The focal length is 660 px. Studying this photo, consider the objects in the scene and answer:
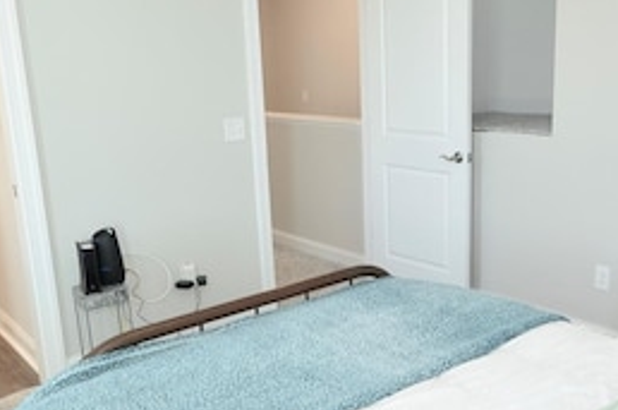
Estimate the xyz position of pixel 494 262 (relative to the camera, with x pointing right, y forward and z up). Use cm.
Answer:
(108, 374, -33)

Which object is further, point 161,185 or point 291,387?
point 161,185

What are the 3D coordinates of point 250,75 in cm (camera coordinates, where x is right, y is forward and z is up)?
(-31, 365, 70)

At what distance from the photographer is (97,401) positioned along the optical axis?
164 cm

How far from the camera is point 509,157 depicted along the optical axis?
3.55m

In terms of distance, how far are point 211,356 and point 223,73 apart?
6.72ft

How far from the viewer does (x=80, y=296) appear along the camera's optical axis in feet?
10.5

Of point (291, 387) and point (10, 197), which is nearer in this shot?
point (291, 387)

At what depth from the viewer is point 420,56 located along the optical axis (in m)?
3.68

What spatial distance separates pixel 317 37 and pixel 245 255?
2.70 metres

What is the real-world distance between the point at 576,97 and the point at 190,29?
1.96 meters

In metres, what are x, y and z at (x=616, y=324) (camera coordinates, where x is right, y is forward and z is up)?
(1.55, 3.21, -0.60)

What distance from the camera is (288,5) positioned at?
19.8ft

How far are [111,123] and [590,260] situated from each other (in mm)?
2458

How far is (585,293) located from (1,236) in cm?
304

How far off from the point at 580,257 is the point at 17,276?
112 inches

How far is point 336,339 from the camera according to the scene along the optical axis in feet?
6.33

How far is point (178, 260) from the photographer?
358cm

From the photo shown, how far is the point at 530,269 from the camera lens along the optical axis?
3.54 m

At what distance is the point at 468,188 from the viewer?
11.8ft
